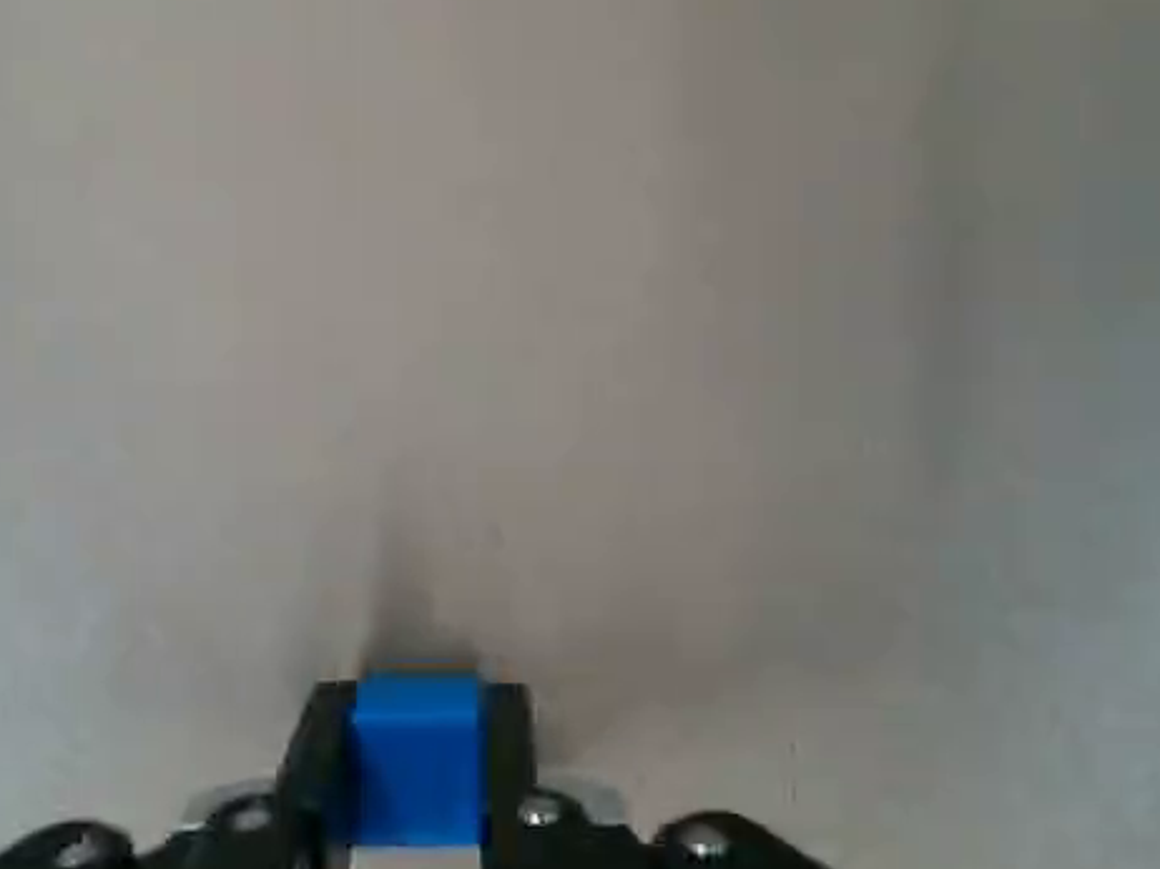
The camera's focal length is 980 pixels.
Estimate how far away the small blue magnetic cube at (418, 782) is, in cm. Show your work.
Actual span ≈ 2.4 cm
Endpoints: (418, 676), (418, 845)
Apparent span = 845 - 676 = 169 px
Depth = focal length * actual span / apparent span = 980 * 2.4 / 169 = 13.9 cm
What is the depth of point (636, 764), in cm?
16.7
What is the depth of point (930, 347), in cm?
16.7
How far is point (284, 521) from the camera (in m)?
0.168
